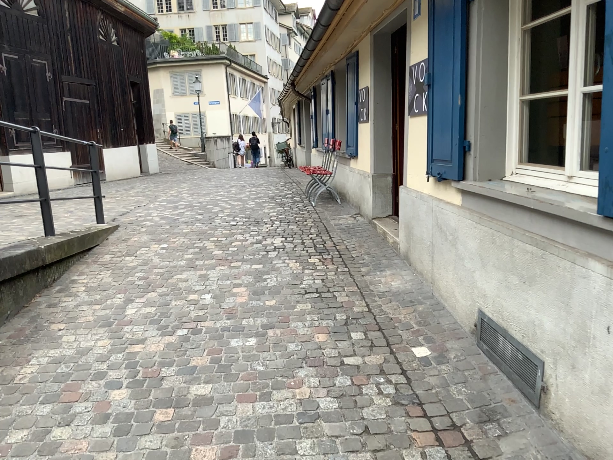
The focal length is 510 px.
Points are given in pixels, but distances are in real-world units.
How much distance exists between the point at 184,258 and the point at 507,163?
9.94 ft

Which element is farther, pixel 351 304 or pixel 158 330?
pixel 351 304

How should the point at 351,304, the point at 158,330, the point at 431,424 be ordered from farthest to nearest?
the point at 351,304, the point at 158,330, the point at 431,424

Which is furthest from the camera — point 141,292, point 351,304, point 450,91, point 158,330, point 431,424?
point 141,292

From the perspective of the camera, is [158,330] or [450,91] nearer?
[450,91]

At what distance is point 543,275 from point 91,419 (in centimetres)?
213

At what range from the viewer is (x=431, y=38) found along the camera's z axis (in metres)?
3.35

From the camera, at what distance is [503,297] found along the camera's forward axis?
2518 millimetres

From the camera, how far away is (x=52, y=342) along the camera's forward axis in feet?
10.4

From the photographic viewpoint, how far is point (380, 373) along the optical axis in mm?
2701

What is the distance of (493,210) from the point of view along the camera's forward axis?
262 centimetres

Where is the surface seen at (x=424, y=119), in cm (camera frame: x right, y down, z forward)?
(88, -79, 365)

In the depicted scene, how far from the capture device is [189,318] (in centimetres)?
347

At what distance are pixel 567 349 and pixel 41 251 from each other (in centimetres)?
392

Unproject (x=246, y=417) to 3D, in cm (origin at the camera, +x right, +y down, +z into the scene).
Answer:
(-25, 87, 237)

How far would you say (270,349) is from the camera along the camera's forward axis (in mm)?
2996

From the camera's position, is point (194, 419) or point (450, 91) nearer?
point (194, 419)

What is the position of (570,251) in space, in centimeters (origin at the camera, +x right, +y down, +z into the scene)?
(102, 8, 194)

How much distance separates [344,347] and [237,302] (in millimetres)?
1045

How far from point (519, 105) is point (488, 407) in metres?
1.67

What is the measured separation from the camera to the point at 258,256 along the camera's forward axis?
4.84 metres

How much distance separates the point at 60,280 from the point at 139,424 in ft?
7.85

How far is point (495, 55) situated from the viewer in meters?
2.84
